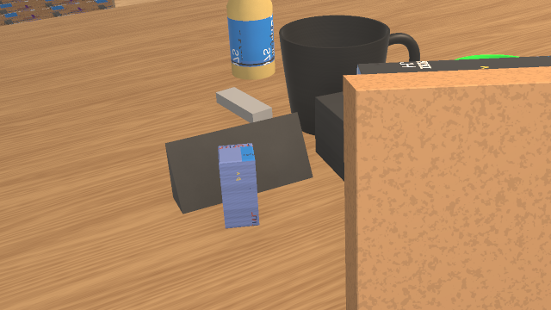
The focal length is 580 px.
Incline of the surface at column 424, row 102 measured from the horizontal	76 degrees
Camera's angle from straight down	61 degrees
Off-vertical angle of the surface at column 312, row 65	6 degrees
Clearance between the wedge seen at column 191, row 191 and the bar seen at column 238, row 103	3.4 inches
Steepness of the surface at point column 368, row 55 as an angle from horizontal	85 degrees
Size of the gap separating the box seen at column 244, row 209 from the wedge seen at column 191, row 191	0.4 inches
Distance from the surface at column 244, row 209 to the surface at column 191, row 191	1.9 inches
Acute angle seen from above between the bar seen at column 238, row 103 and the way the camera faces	34 degrees
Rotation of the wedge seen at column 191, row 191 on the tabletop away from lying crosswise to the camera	25 degrees
